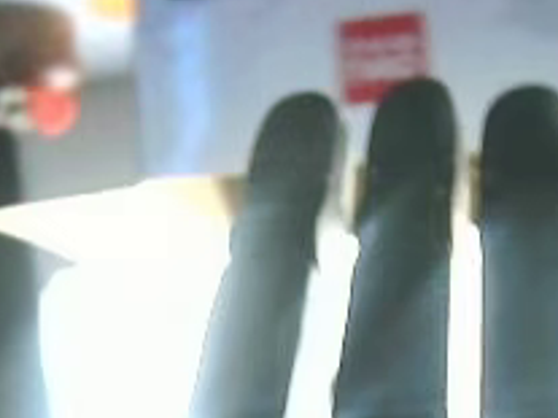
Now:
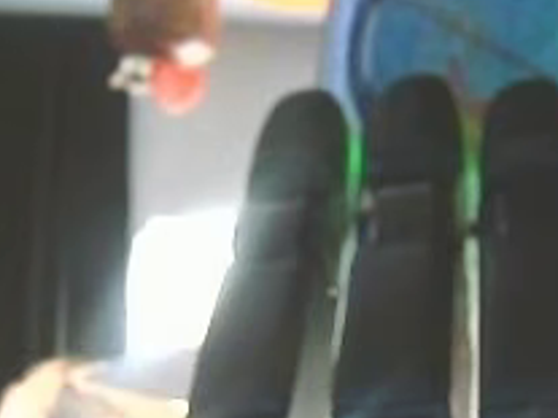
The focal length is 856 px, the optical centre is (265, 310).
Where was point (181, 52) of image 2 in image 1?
[51, 76]
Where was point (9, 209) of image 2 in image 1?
out of view
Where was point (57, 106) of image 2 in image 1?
out of view
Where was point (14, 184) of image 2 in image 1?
out of view
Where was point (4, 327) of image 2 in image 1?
out of view
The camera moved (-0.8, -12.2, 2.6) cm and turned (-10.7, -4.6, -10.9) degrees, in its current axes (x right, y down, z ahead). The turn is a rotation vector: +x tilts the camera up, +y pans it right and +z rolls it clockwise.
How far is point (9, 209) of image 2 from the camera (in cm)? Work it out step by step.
Match in image 1: out of view, so can't triangulate
Depth ≈ 78.3 cm
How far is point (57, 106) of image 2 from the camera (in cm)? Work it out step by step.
Match in image 1: out of view, so can't triangulate
Depth ≈ 75.3 cm
